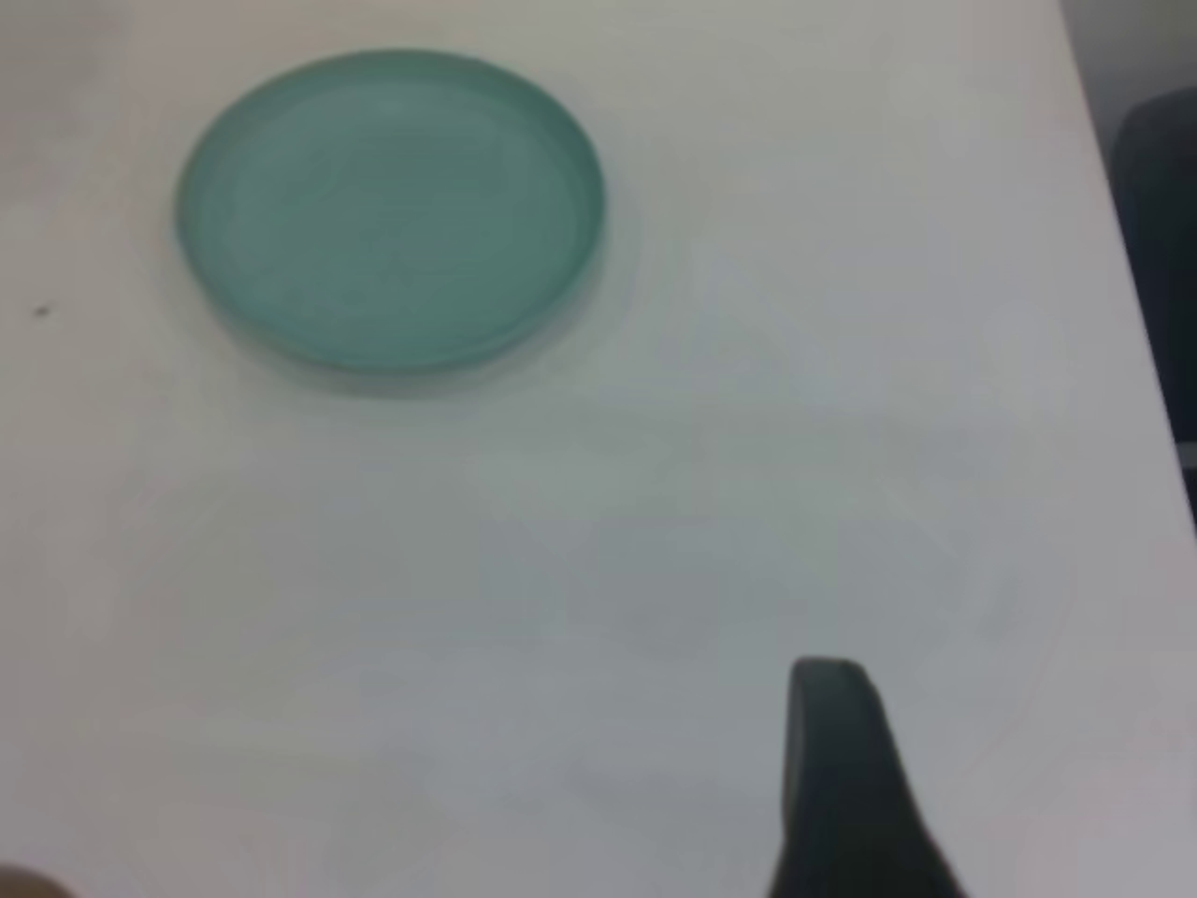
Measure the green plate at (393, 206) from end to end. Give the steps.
Physical size ≈ 20.1 cm
Endpoints: (178, 211), (603, 211)
Size in the image = 603 − 178 = 425 px
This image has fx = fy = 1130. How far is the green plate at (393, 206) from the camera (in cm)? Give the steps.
Distance = focal length × physical size ÷ size in the image = 1130 × 20.1 ÷ 425 = 53.4 cm
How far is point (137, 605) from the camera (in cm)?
45.3
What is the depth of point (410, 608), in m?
0.46
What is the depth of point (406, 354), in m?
0.51
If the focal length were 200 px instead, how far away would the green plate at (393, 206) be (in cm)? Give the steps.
Distance = focal length × physical size ÷ size in the image = 200 × 20.1 ÷ 425 = 9.5 cm
